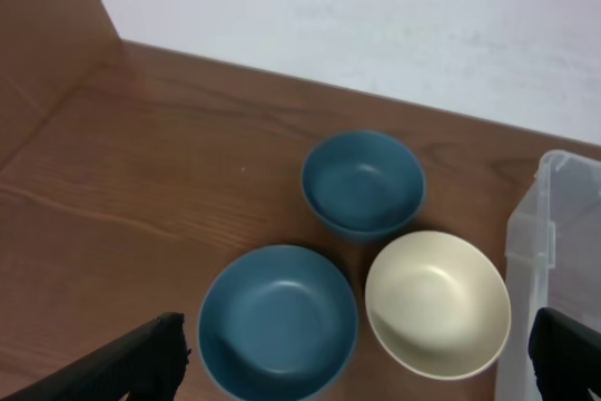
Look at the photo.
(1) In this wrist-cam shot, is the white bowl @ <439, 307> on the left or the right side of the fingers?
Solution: right
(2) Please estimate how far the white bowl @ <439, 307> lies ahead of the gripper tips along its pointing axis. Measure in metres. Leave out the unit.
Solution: 0.290
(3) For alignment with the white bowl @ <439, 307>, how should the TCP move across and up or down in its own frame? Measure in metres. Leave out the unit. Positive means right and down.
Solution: (0.115, 0.258)
